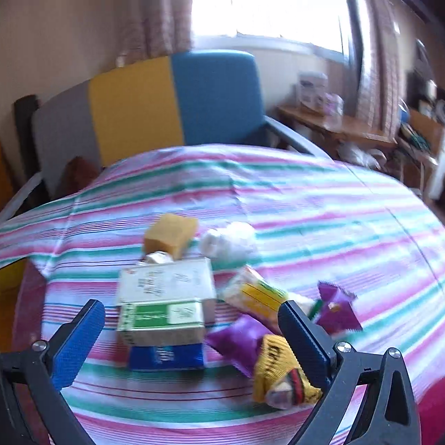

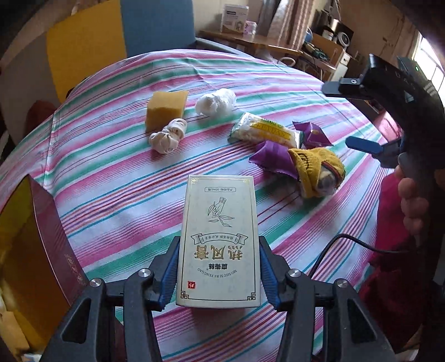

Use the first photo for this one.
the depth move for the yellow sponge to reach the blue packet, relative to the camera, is closer
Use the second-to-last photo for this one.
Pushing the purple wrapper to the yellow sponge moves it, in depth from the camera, farther
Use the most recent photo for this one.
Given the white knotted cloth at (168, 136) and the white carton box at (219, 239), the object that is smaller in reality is the white knotted cloth.
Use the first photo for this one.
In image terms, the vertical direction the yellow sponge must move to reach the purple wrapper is down.
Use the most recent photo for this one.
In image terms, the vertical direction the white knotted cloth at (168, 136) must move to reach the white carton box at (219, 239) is down.
